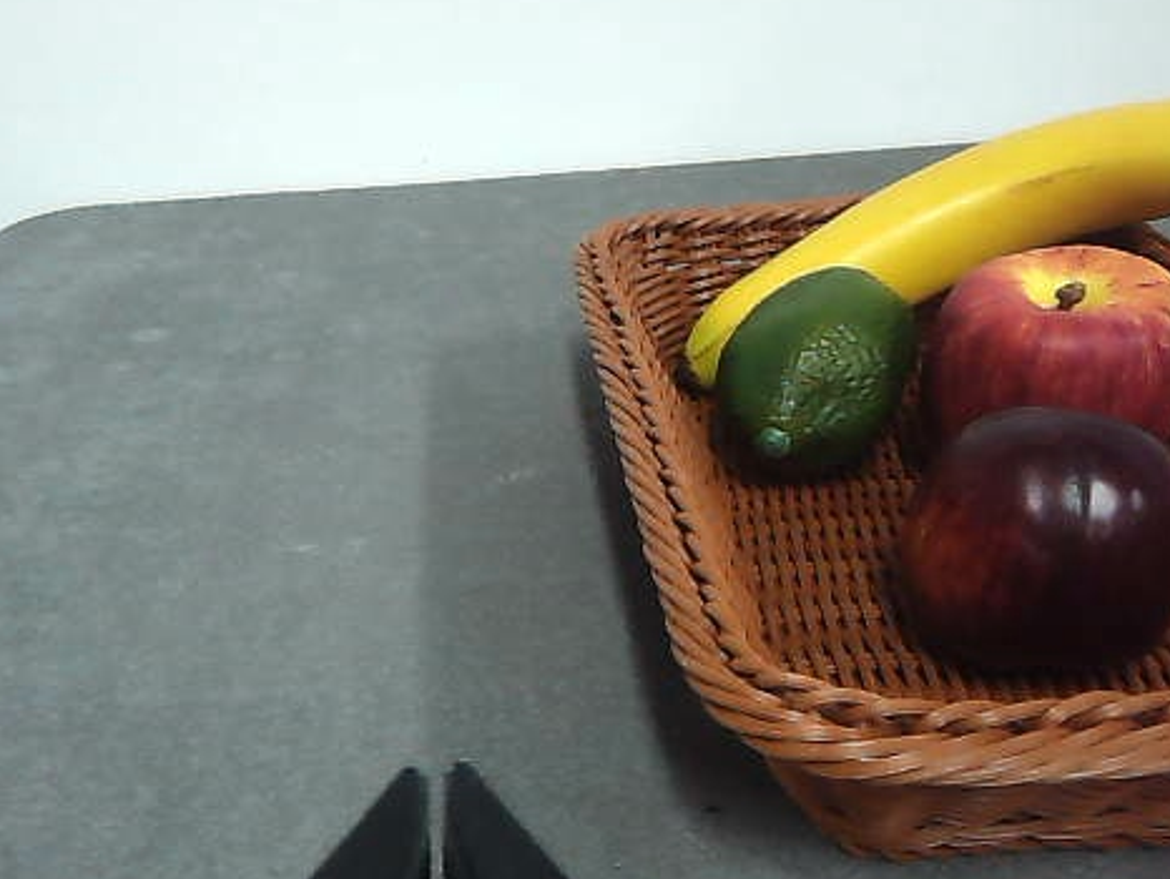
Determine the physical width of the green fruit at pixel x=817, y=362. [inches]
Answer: ~2.1 inches
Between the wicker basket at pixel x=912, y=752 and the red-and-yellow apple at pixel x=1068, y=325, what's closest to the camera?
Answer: the wicker basket
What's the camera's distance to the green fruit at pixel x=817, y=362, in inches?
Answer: ~13.3 inches
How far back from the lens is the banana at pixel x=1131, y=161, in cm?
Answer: ~36.2 centimetres
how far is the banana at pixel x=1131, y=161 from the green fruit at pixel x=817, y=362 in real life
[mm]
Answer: ~128 millimetres
